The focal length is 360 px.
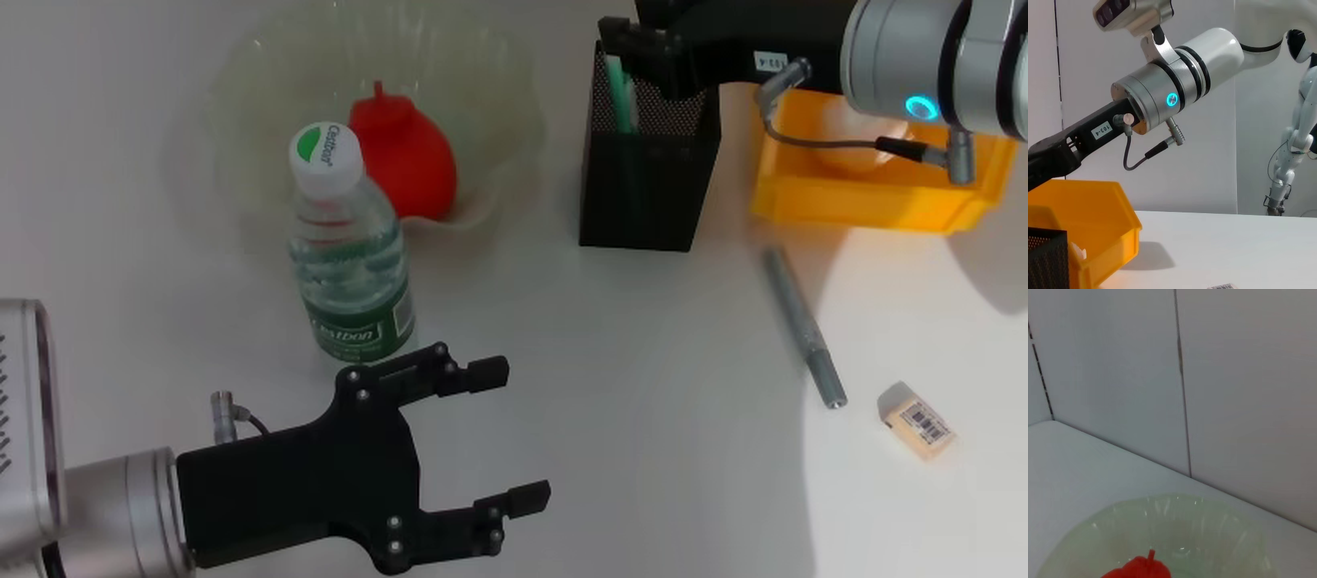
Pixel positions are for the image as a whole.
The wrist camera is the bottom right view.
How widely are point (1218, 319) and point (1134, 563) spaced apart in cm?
27.2

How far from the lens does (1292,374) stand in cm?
37.3

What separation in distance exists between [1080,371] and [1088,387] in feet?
0.106

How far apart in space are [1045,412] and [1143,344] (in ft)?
1.263

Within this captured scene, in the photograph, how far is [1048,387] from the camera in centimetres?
78.6

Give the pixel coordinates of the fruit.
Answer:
[1138, 571]

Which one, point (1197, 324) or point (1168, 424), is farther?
point (1168, 424)

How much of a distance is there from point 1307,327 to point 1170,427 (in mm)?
267

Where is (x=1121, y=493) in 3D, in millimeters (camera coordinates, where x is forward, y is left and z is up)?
(543, 75, -89)

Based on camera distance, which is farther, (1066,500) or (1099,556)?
(1066,500)

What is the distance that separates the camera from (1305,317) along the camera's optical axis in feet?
1.113

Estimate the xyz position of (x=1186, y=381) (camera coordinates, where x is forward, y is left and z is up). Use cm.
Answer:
(49.0, -1.8, 7.0)

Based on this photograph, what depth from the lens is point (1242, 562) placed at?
0.375 metres

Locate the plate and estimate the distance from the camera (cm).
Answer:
(1191, 524), 41.5 cm

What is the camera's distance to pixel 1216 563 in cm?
38.6

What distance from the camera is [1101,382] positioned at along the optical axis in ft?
2.097

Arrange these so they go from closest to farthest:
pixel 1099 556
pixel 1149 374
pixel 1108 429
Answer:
pixel 1099 556 → pixel 1149 374 → pixel 1108 429

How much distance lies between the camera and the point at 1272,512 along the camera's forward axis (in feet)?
1.566

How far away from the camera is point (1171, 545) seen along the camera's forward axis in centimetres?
41.5
